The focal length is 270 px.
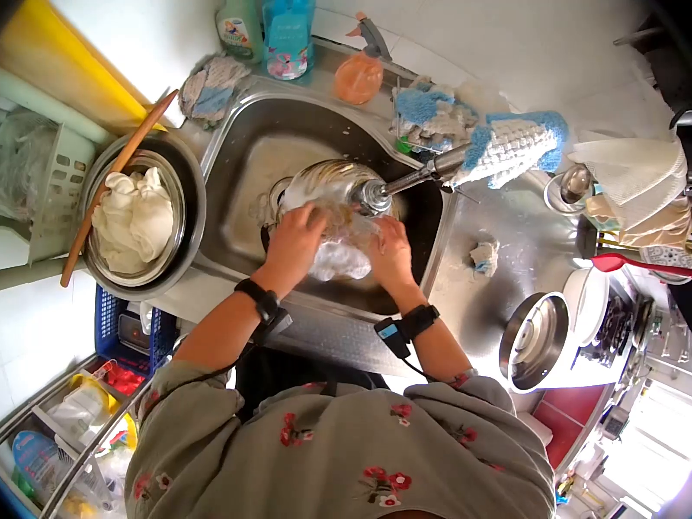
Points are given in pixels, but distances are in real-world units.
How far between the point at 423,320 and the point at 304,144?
50.9cm

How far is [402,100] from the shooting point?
28.9 cm

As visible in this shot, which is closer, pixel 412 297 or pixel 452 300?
pixel 412 297

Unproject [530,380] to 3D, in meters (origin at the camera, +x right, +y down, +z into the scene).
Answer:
(0.473, 0.305, 0.507)

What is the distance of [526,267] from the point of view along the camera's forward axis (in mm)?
586

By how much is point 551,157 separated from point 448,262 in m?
0.33

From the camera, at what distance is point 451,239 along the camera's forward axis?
0.53m

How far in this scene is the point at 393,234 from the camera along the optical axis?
422 millimetres

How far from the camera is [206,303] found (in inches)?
17.76

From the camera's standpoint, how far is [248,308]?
0.33m

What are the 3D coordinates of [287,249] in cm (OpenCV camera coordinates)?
(-8.4, -1.4, 37.7)

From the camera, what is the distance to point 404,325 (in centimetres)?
39.7

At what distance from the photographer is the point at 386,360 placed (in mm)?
509

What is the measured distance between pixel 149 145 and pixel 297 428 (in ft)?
1.59

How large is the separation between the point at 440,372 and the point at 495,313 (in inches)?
11.94

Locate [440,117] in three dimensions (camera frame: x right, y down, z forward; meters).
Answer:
(0.116, -0.172, 0.276)

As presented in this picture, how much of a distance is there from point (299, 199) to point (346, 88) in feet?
0.77

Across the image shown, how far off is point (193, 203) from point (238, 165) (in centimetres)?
26.9

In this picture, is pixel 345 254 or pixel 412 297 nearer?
pixel 412 297

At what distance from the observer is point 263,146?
586 millimetres
